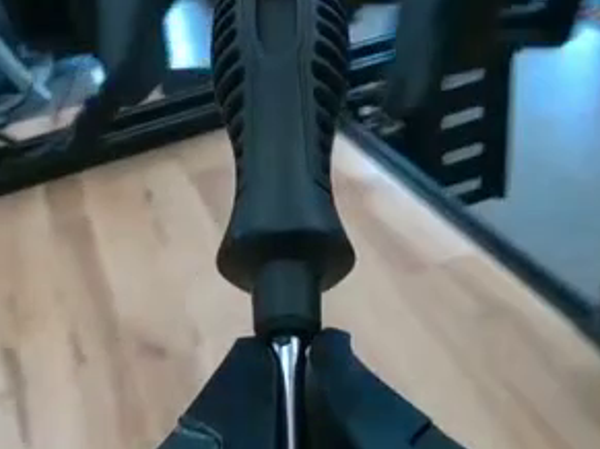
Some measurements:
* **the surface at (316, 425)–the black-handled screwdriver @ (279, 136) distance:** 53 mm.
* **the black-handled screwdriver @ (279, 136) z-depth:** 117 mm.
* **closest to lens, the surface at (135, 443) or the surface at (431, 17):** The surface at (431, 17).
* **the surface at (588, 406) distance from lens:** 339 mm.
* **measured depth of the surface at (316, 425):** 84 mm.
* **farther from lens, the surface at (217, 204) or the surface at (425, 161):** The surface at (425, 161).
